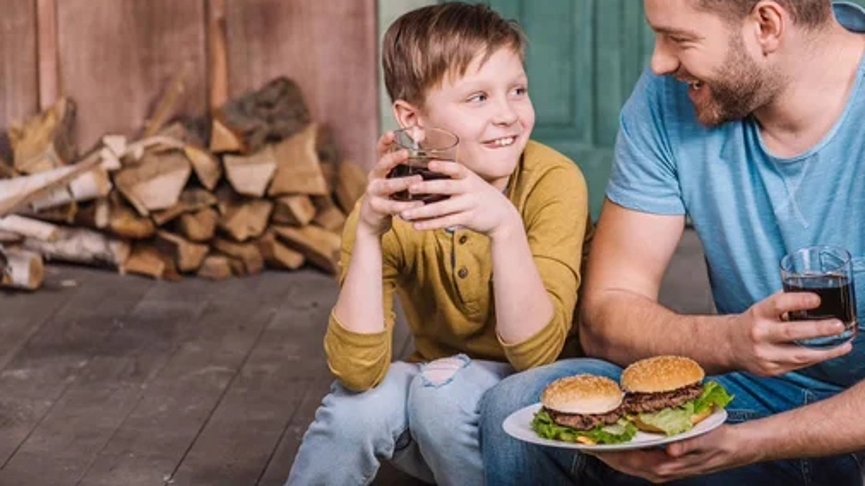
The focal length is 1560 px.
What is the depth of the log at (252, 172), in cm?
527.3
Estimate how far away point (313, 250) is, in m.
5.320
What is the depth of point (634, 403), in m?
2.625
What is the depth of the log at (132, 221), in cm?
525.4
